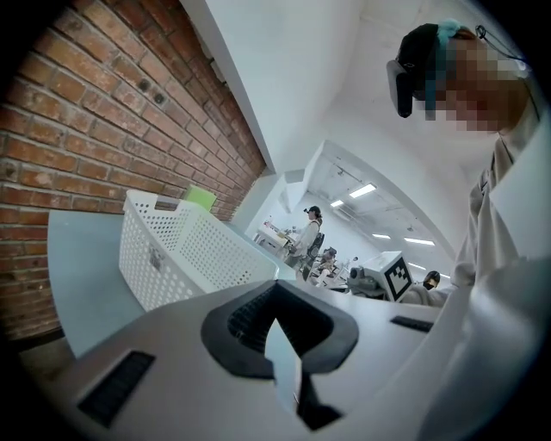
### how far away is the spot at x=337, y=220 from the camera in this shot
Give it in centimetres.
495.0 centimetres

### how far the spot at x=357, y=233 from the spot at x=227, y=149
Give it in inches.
221.2 inches

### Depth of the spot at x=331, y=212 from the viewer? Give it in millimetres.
5000 millimetres

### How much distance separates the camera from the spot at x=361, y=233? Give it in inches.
188.2 inches

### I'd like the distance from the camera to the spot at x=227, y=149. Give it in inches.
27.3 inches

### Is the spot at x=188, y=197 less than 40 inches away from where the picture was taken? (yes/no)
yes

